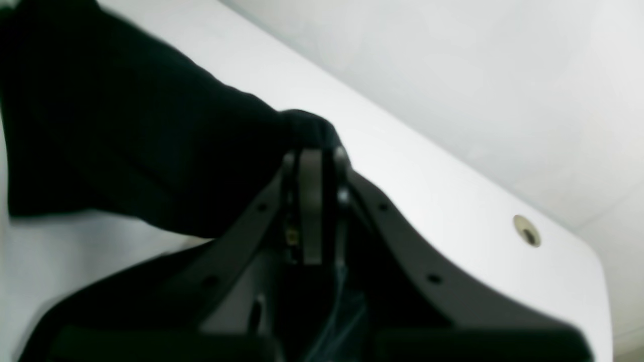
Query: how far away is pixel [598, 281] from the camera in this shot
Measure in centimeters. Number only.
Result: 56.1
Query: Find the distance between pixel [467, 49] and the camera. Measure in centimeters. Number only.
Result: 47.5
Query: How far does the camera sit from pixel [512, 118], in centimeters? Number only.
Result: 52.6
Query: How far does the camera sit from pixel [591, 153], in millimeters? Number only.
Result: 517
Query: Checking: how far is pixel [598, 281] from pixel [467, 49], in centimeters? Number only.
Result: 54.7
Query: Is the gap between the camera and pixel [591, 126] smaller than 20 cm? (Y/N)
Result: N
